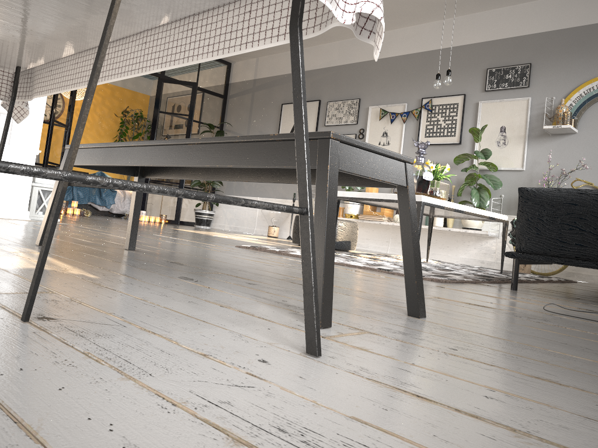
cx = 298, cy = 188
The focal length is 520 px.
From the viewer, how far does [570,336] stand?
1.44m

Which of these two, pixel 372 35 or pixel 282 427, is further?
pixel 372 35

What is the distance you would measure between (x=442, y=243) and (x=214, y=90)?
16.4ft

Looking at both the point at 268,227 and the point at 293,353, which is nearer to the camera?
the point at 293,353

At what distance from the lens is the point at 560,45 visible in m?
5.49

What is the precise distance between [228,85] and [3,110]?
5.44 m

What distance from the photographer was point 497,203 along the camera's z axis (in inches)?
225

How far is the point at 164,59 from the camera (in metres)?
1.46

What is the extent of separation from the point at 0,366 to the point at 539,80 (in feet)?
19.5

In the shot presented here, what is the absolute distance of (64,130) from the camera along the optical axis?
23.4ft

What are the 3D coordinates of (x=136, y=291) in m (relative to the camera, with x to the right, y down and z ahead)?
(-0.43, 0.27, 1.36)

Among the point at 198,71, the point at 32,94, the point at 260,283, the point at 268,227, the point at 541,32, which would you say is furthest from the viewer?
the point at 198,71

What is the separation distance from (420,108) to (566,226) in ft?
13.2

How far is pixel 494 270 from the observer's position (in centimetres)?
471

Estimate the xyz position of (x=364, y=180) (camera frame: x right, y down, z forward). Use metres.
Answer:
(0.20, -0.03, 1.62)

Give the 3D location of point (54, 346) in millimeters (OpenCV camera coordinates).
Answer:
(-363, 235, 768)

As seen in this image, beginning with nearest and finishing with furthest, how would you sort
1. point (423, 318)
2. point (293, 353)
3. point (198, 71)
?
1. point (293, 353)
2. point (423, 318)
3. point (198, 71)

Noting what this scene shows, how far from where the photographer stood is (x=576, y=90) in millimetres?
5286

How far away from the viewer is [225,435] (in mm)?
524

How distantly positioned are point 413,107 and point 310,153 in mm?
5619

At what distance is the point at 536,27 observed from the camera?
568 cm

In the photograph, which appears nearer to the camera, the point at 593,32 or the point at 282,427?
the point at 282,427

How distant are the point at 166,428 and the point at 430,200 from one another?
10.0 feet
